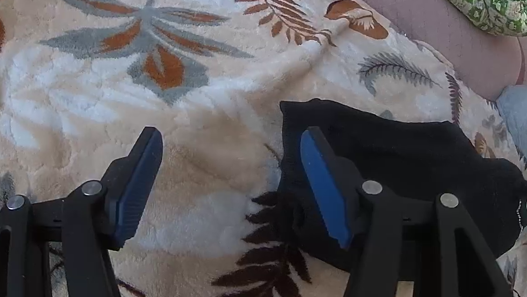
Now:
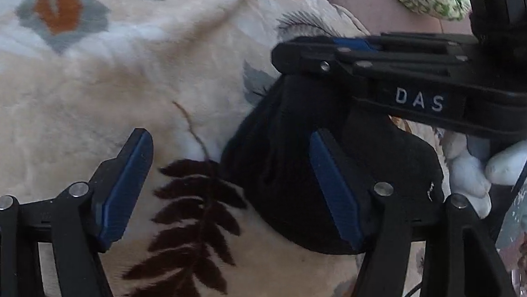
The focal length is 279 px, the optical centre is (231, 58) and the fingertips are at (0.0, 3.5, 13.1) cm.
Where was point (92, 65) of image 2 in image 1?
[198, 114]
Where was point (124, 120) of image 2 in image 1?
[225, 159]
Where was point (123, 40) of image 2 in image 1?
[222, 92]
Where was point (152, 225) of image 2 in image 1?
[242, 244]
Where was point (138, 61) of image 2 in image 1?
[236, 109]
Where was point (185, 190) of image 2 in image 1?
[273, 217]
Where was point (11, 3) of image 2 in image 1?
[122, 65]
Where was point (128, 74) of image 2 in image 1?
[229, 120]
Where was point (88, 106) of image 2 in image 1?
[195, 147]
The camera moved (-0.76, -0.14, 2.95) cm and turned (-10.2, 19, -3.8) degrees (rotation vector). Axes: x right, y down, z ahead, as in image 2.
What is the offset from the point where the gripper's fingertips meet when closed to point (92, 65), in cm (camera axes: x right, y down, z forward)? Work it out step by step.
Match in image 1: (198, 114)
Lens distortion: too large to triangulate
Estimated depth ≈ 12.2 cm
Right of the camera ≈ -6.7 cm
Down from the camera ≈ 0.3 cm
From the fingertips = (right, down, depth) − fingertips = (-6.7, 0.3, 12.2) − (0.0, 3.5, 13.1) = (-6.7, -3.2, -0.9) cm
Between the fingers? no
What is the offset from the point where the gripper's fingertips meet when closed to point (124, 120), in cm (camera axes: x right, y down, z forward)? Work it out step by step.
Match in image 1: (225, 159)
Lens distortion: too large to triangulate
Estimated depth ≈ 12.6 cm
Right of the camera ≈ -5.2 cm
Down from the camera ≈ 3.0 cm
From the fingertips = (right, down, depth) − fingertips = (-5.2, 3.0, 12.6) − (0.0, 3.5, 13.1) = (-5.2, -0.5, -0.5) cm
Between the fingers? no
